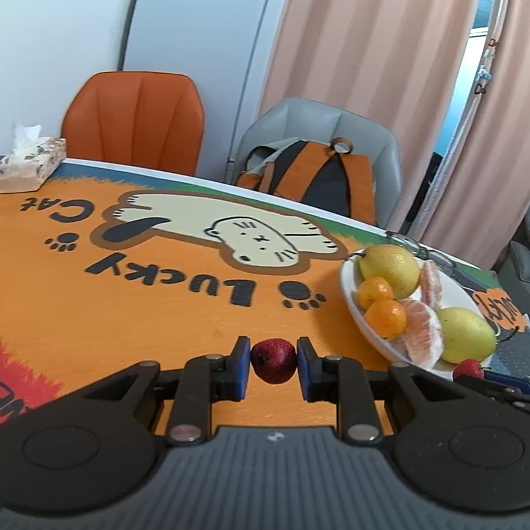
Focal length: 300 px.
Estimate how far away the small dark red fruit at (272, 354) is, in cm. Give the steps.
Actual span: about 2.1 cm
Edges: (270, 338), (277, 383)
Span in the image = sqrt((277 - 270)^2 + (383 - 338)^2) = 46 px
Distance = focal length * actual span / span in the image = 300 * 2.1 / 46 = 13.7 cm
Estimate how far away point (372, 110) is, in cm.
130.7
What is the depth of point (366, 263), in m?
0.332
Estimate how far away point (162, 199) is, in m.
0.420
